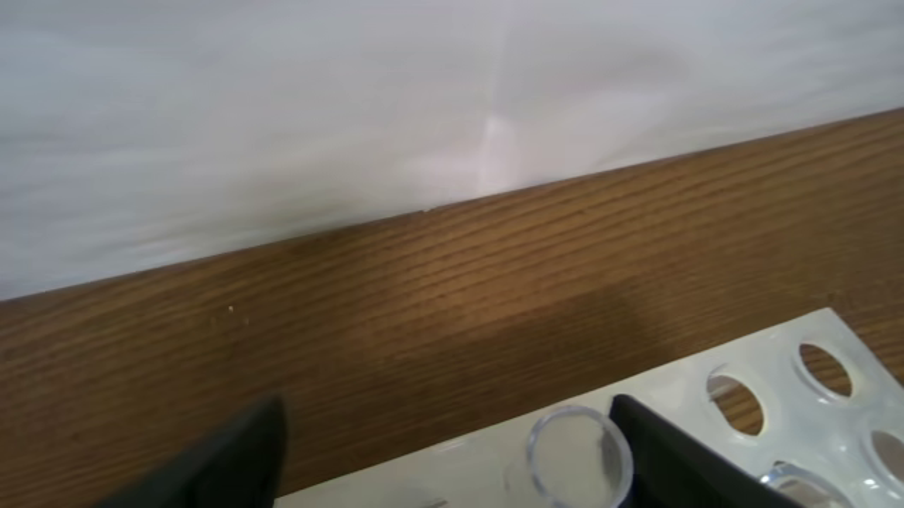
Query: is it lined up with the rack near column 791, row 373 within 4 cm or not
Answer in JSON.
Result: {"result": false}
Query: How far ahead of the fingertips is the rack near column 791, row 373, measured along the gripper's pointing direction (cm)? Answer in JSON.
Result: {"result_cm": 3.2}
